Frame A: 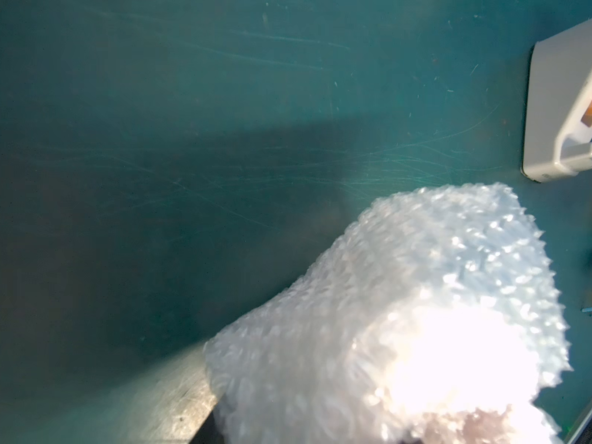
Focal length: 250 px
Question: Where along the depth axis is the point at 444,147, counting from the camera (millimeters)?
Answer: 175 mm

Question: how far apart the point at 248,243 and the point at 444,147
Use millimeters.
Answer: 152 mm

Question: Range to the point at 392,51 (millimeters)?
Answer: 154 mm

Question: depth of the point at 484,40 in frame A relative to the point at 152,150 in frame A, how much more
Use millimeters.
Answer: 80 mm

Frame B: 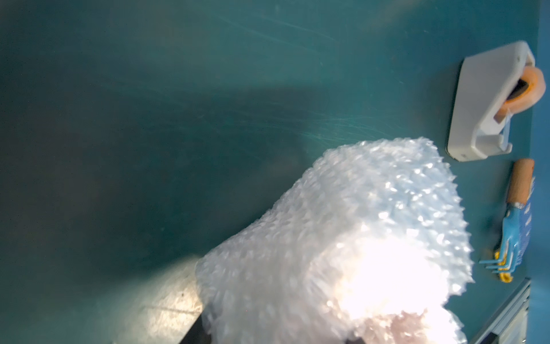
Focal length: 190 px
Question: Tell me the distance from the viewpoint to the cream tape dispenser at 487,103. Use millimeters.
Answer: 213 mm

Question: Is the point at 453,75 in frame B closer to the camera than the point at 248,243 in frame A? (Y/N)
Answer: N

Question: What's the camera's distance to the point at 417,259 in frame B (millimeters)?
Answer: 57 mm

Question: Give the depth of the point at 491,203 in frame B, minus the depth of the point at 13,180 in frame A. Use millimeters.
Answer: 213 mm

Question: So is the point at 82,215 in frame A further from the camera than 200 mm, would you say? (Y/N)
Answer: N

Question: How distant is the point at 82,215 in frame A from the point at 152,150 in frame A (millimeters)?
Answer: 35 mm

